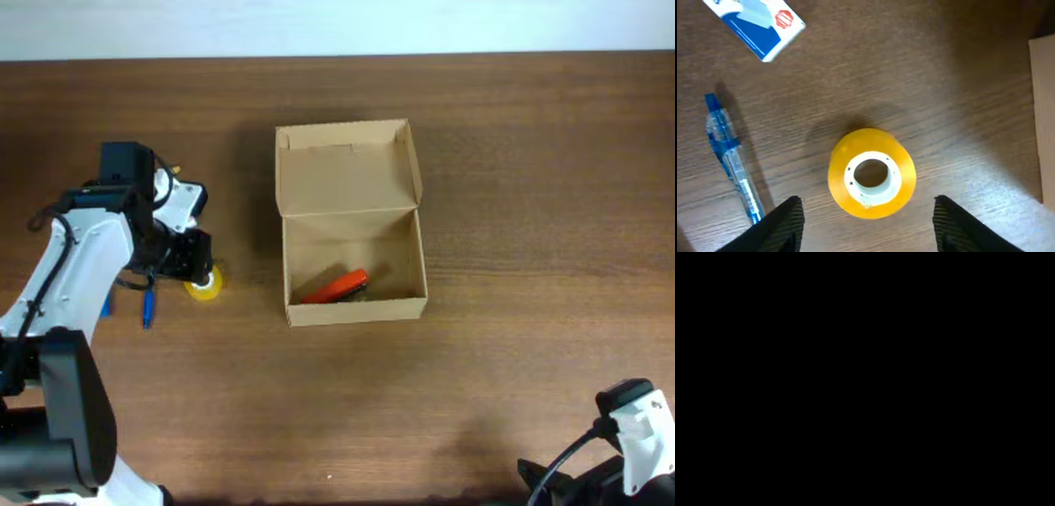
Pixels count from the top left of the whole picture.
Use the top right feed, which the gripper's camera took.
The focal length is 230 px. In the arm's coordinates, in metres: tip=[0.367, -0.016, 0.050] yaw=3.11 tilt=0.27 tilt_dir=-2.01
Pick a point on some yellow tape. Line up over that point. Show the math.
Yellow tape: at (871, 173)
Going straight down, the gripper lands at: (862, 168)
Error right in the picture ≈ 0.007 m
Error up in the picture ≈ -0.012 m
Picture right, in the arm's axes = (cos(yaw), sin(yaw)) = (cos(3.11), sin(3.11)) = (-1.000, 0.032)
Picture up, in the arm's axes = (-sin(yaw), cos(yaw)) = (-0.032, -1.000)
Move = error right * picture right + error up * picture up = 0.007 * (-1.000, 0.032) + (-0.012) * (-0.032, -1.000) = (-0.007, 0.012) m
Target = tip + move = (0.367, -0.016) + (-0.007, 0.012) = (0.360, -0.004) m
Length of the move = sqrt((-0.007)^2 + 0.012^2) = 0.014 m
Already lined up (within 0.02 m)? 0.014 < 0.02, so yes
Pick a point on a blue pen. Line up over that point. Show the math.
Blue pen: at (734, 168)
Going straight down, the gripper lands at: (862, 168)
Error right in the picture ≈ -0.077 m
Error up in the picture ≈ -0.001 m
Picture right, in the arm's axes = (cos(yaw), sin(yaw)) = (cos(3.11), sin(3.11)) = (-1.000, 0.032)
Picture up, in the arm's axes = (-sin(yaw), cos(yaw)) = (-0.032, -1.000)
Move = error right * picture right + error up * picture up = -0.077 * (-1.000, 0.032) + (-0.001) * (-0.032, -1.000) = (0.077, -0.001) m
Target = tip + move = (0.367, -0.016) + (0.077, -0.001) = (0.444, -0.017) m
Length of the move = sqrt(0.077^2 + (-0.001)^2) = 0.077 m
Already lined up (within 0.02 m)? 0.077 >= 0.02, so no
